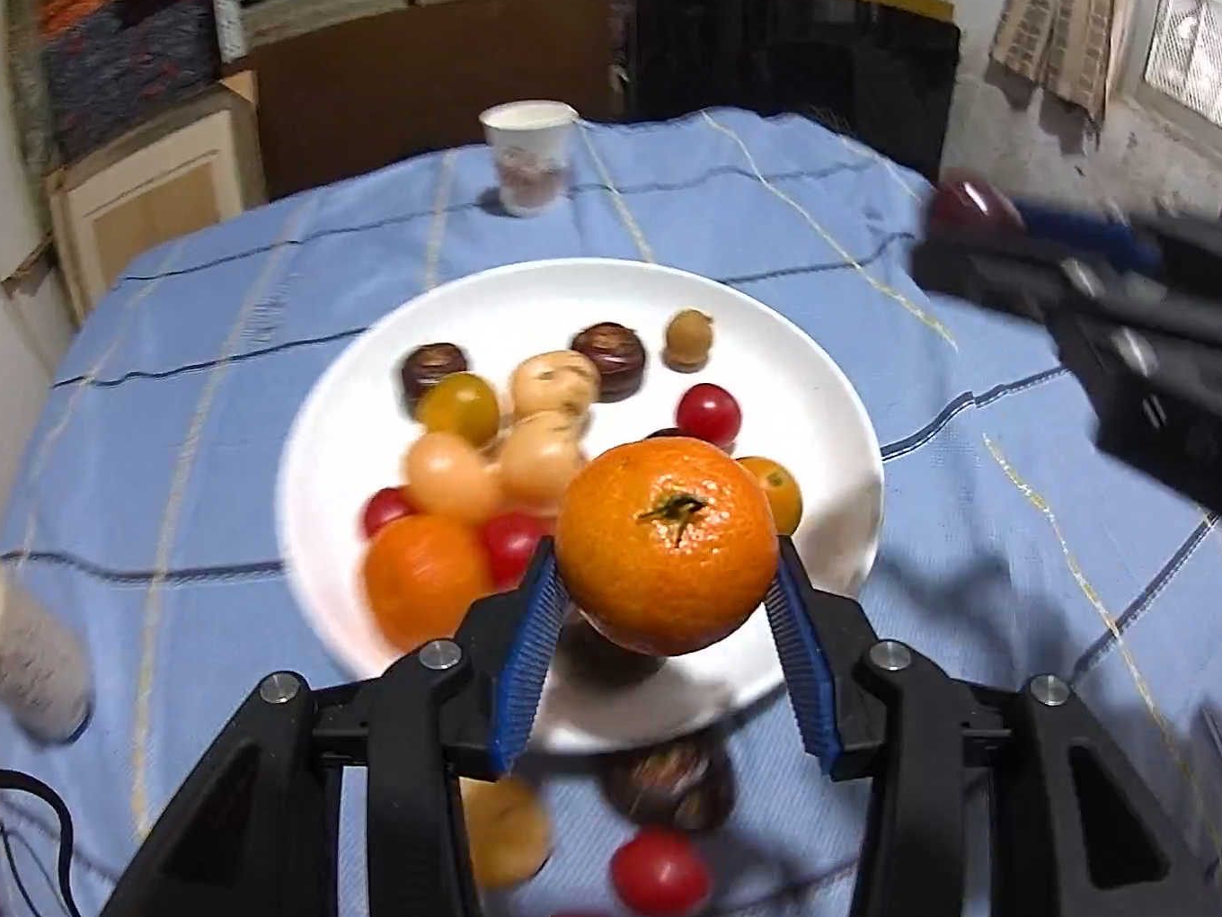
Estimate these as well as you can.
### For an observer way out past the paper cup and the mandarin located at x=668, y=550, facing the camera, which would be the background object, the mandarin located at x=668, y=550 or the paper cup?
The mandarin

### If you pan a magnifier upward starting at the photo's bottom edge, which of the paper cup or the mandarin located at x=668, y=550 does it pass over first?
The mandarin

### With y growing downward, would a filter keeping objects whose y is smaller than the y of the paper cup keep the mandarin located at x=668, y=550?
No

